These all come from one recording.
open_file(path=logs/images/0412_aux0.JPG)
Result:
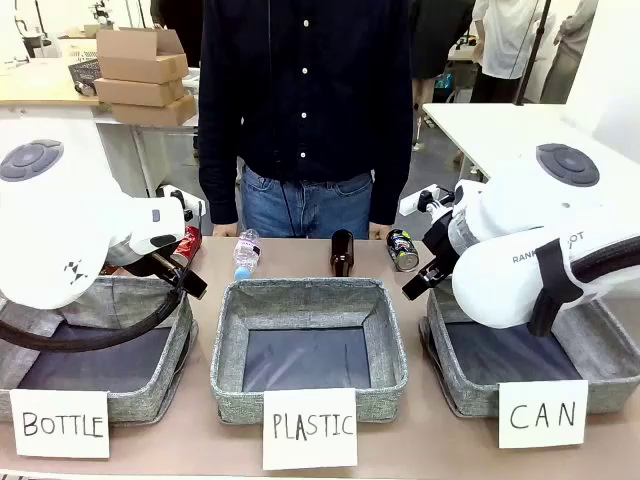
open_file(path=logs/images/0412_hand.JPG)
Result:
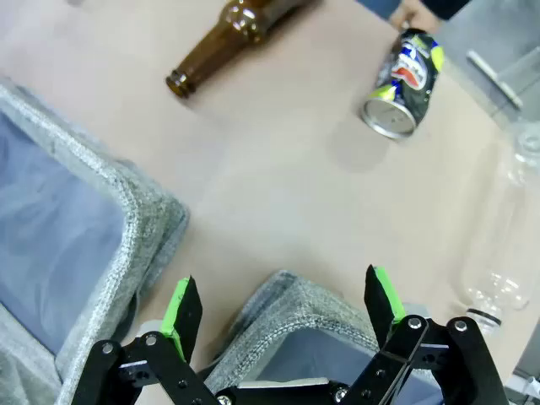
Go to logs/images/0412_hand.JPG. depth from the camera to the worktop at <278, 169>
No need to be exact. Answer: ~25 cm
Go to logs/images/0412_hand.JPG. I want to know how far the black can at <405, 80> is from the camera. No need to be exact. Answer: ~23 cm
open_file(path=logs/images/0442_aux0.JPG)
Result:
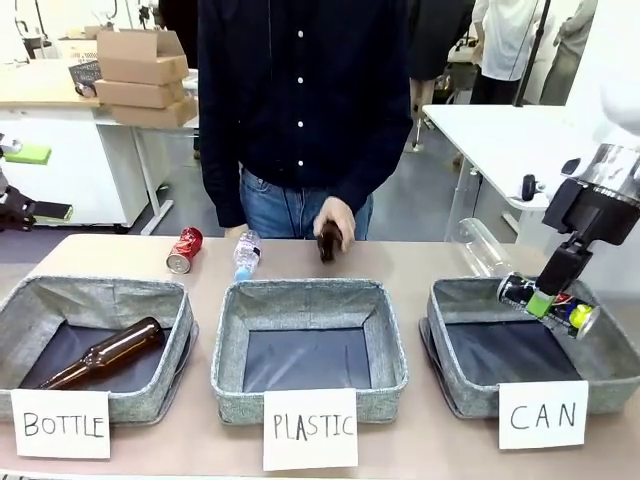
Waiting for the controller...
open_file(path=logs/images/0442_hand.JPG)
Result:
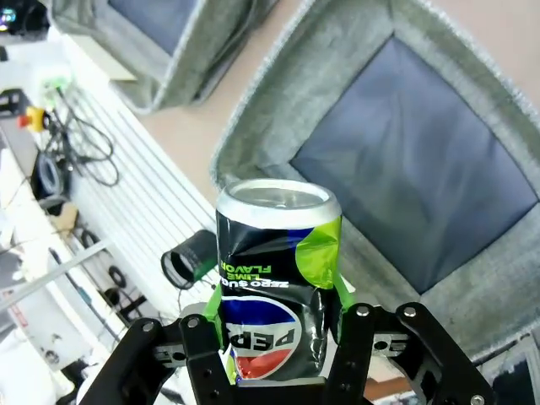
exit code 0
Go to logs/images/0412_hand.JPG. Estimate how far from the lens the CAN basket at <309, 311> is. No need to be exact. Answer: ~15 cm
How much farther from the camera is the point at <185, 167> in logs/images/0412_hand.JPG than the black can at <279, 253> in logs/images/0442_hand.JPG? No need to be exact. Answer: 14 cm
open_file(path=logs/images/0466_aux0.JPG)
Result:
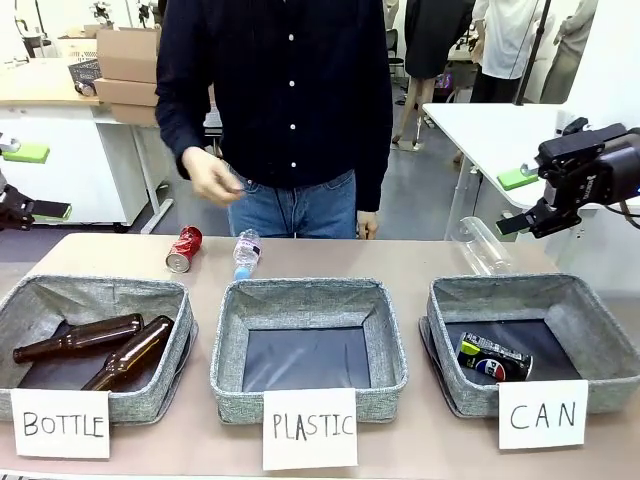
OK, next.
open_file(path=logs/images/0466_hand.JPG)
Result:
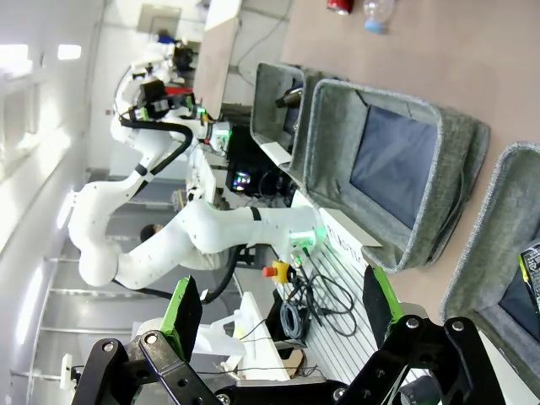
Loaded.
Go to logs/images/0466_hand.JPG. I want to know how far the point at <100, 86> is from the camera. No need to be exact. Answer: ~458 cm
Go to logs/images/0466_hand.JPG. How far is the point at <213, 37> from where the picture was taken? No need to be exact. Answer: ~194 cm
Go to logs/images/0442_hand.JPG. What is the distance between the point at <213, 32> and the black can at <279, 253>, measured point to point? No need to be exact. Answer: ~22 cm
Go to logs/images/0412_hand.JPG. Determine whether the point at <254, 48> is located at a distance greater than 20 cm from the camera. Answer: yes
